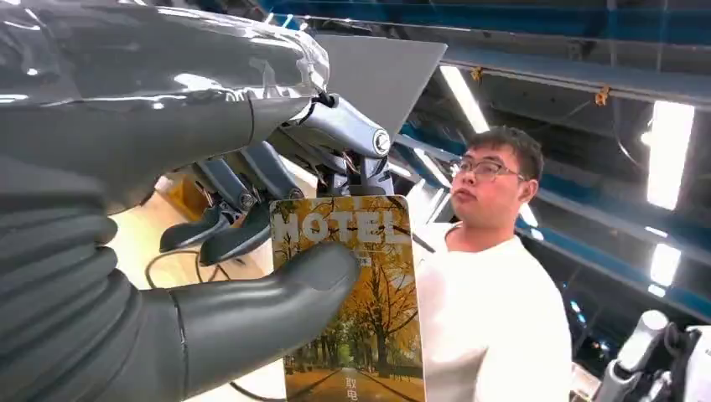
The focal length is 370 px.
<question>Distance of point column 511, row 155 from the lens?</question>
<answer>About 70.9 cm.</answer>
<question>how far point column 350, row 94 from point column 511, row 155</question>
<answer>Looks like 34.0 cm.</answer>
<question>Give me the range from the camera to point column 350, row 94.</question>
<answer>Point column 350, row 94 sits about 61.1 cm away.</answer>
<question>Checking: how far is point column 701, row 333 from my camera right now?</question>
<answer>142.9 cm from the camera.</answer>
